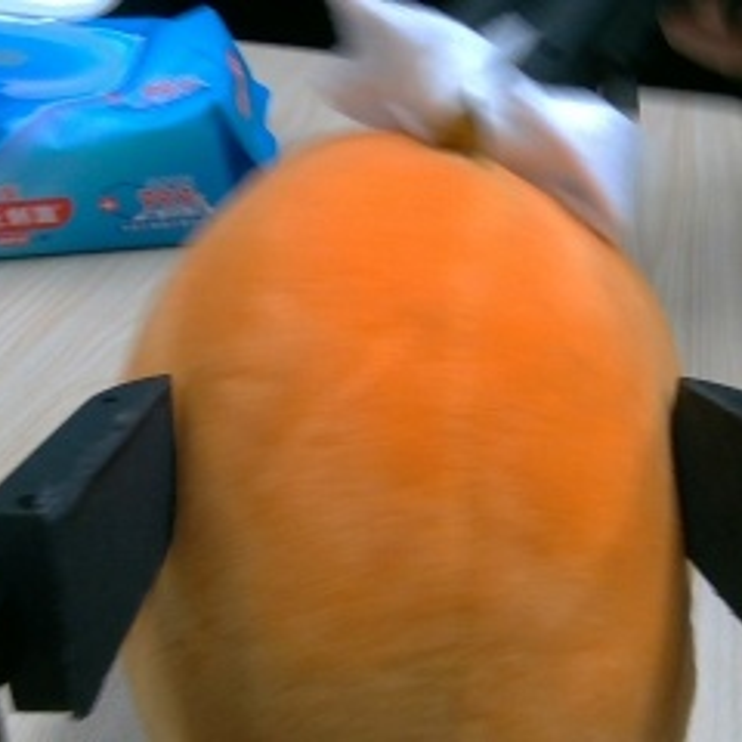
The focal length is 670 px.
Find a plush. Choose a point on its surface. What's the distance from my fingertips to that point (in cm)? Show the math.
Where the fingertips would meet: pixel (418, 416), depth ≈ 11.4 cm
Plush: pixel (422, 588), depth ≈ 7.3 cm
Forward = object depth - fingertip depth = 7.3 - 11.4 = -4.1 cm
Right of the fingertips ≈ -0.3 cm
Down from the fingertips ≈ 1.6 cm
Straight-line distance = √(forward² + right² + down²) = √((-4.1)² + (-0.3)² + 1.6²) = 4.4 cm
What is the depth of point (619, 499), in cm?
8.0
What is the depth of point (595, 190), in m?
0.112
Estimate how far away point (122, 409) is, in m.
0.080
